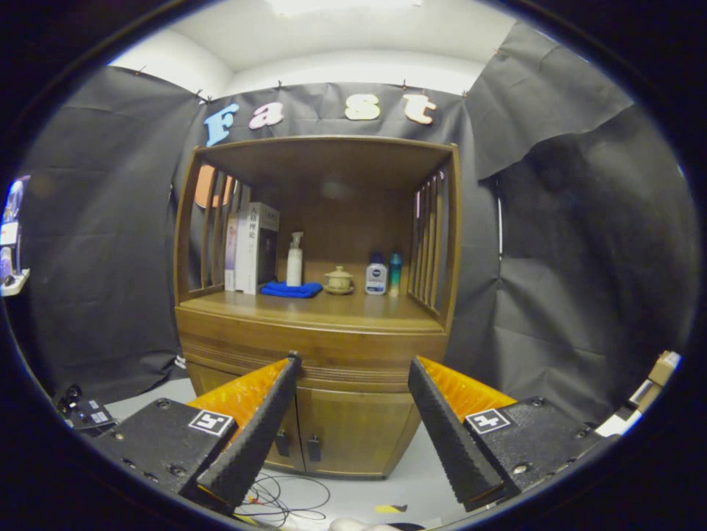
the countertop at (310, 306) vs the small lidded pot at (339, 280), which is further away the small lidded pot
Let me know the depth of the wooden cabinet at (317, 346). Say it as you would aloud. forty centimetres
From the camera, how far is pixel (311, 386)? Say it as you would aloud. forty-one centimetres
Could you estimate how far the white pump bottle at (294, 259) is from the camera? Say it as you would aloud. seventy-two centimetres
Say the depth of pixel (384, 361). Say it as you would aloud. forty centimetres
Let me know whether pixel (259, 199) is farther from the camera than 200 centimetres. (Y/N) N
